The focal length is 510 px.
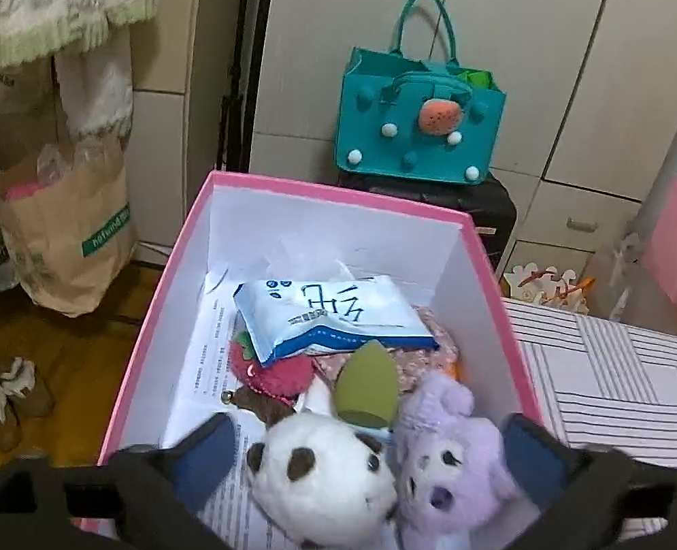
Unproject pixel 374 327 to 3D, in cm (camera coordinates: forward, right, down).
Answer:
(33.5, 2.4, 3.5)

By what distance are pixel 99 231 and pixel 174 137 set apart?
1.051ft

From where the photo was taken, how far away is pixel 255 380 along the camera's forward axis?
0.331 m

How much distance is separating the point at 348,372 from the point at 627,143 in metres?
1.156

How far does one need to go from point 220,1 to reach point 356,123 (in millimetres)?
538

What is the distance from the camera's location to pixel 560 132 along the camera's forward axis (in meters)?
1.101

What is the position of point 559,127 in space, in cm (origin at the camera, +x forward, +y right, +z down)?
(109.5, 52.0, -35.7)

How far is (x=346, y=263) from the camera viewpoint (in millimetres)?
421

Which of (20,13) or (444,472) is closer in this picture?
(444,472)

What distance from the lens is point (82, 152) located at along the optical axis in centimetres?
98.5

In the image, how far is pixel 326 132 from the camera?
42.91 inches

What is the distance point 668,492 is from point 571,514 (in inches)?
0.97

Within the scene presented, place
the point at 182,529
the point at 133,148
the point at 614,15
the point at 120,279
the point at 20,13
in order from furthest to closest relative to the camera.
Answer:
the point at 120,279 > the point at 133,148 > the point at 614,15 > the point at 20,13 > the point at 182,529

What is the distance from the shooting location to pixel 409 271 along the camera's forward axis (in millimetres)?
424

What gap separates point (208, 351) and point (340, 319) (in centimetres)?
10.9

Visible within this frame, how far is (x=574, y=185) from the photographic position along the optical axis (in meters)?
1.193

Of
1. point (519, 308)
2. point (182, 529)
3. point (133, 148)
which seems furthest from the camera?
point (133, 148)

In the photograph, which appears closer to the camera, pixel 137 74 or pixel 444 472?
pixel 444 472

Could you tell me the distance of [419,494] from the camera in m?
0.262

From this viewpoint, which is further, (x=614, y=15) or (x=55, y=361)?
(x=55, y=361)

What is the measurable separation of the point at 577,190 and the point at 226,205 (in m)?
1.090

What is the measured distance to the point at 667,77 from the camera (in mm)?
994

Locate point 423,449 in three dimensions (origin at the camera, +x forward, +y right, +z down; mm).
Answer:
(273, 48, 98)
